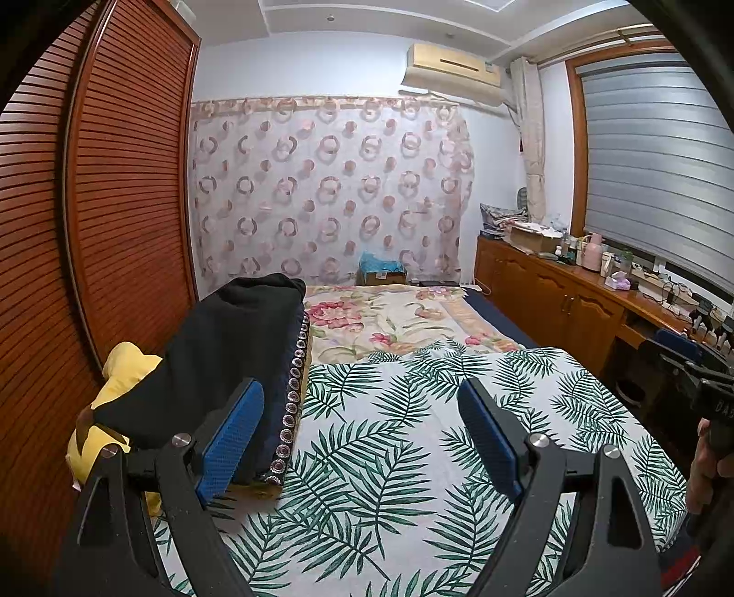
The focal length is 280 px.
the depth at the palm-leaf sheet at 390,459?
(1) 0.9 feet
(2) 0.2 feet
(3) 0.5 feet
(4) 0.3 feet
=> 1
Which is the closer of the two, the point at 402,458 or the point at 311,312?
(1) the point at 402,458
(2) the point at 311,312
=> 1
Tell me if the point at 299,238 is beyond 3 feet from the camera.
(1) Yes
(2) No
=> 1
